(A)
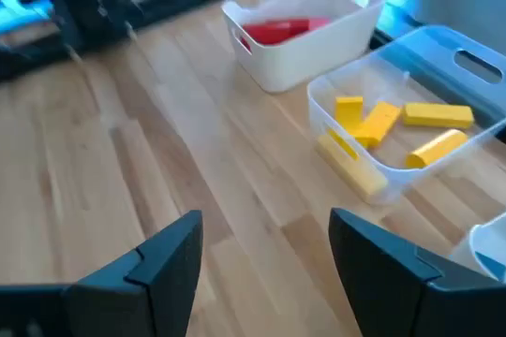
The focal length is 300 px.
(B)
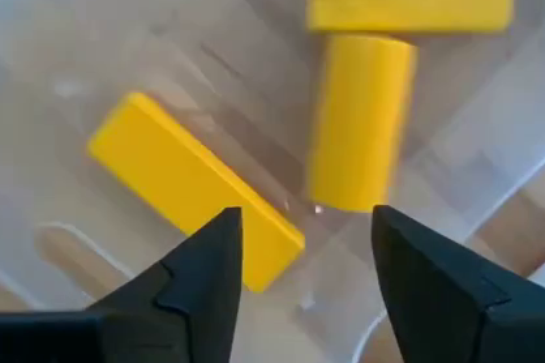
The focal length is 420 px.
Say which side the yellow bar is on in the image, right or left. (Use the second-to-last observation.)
right
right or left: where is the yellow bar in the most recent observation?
left
